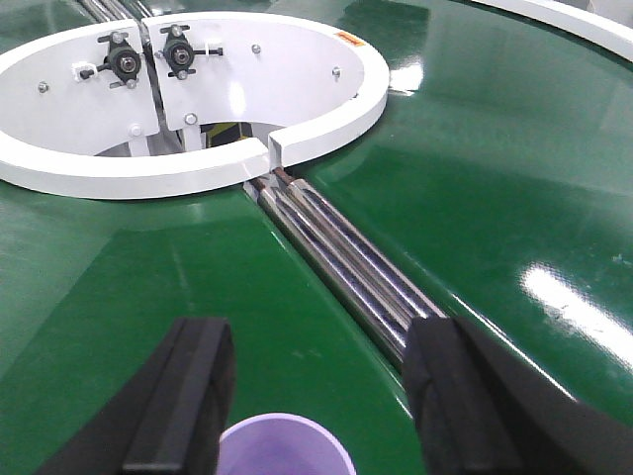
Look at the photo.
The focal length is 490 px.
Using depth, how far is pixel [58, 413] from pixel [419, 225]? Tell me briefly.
38.1 cm
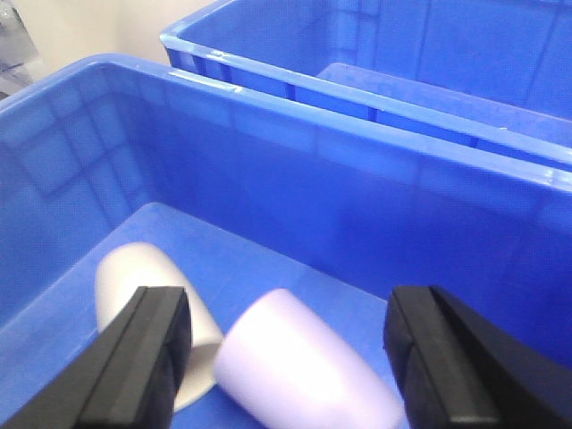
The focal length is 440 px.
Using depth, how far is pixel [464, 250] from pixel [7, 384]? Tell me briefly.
33.7 cm
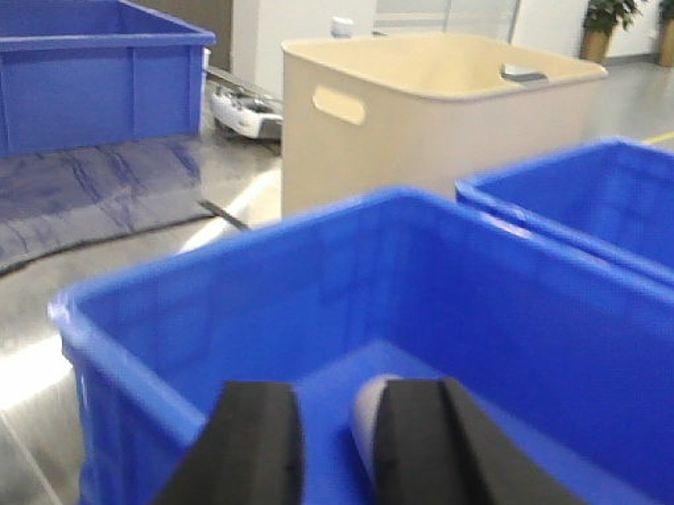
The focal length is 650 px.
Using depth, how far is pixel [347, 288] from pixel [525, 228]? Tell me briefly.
15.2 cm
